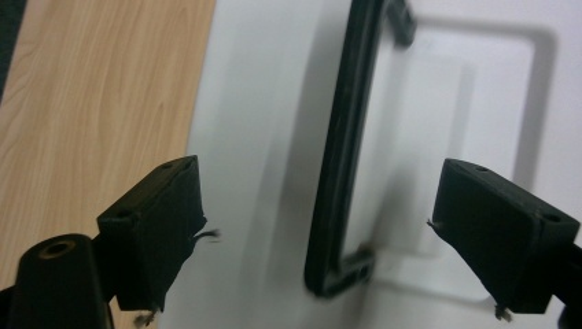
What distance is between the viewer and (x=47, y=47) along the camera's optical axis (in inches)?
12.65

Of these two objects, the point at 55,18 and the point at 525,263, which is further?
the point at 55,18

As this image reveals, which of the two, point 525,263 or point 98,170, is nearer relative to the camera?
point 525,263

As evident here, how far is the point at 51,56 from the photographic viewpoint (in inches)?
12.60

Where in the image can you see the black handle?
(339, 170)

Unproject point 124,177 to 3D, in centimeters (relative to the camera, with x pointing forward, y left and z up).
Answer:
(30.0, 16.9, -1.3)

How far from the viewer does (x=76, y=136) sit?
1.018 feet

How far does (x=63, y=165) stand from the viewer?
0.312 meters

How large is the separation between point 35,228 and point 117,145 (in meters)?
0.130

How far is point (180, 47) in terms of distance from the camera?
296mm

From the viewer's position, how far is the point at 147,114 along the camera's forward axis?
0.979ft

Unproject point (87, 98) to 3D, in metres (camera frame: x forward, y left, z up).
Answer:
(0.310, 0.214, 0.070)

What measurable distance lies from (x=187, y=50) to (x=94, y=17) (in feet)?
0.382

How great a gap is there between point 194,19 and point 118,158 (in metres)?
0.159

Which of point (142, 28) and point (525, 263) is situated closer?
point (525, 263)

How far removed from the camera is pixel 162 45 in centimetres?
29.9

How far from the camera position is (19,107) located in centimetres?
32.3

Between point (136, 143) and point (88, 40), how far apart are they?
4.97 inches
